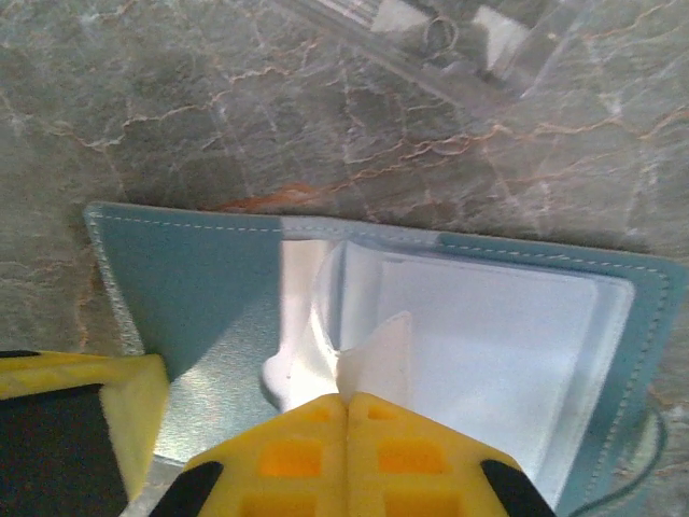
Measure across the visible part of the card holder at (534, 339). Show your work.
Physical size ≈ 16.5 cm
Opposite edges: (121, 324), (645, 390)
Size in the image = √((645 - 121)² + (390 - 324)²) = 528 px
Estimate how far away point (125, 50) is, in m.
0.108
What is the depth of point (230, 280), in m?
0.126
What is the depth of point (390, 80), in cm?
10.1
